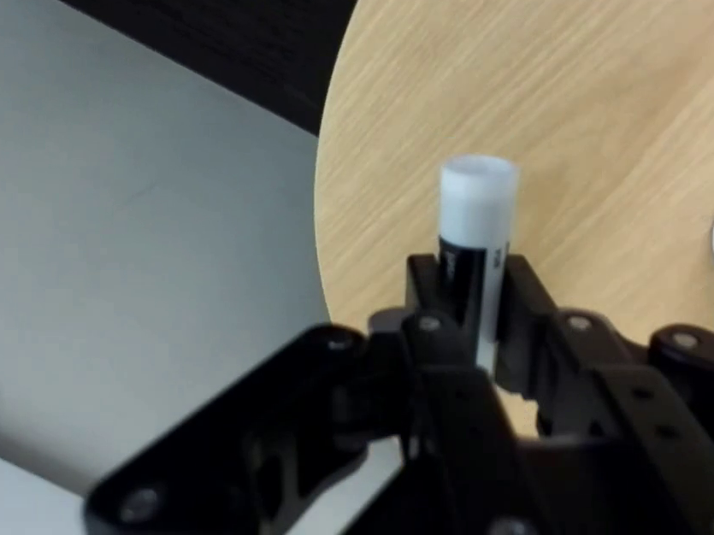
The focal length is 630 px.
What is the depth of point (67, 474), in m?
0.468
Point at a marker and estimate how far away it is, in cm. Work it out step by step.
Position in the image: (477, 174)
Edge pixels: (439, 259), (504, 265)
Apparent size = sqrt((504 - 439)^2 + (265 - 259)^2) = 65 px
Actual size: about 1.6 cm
Distance from the camera = focal length * actual size / apparent size = 630 * 1.6 / 65 = 15.5 cm
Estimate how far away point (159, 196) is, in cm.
78.6
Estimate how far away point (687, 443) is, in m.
0.086
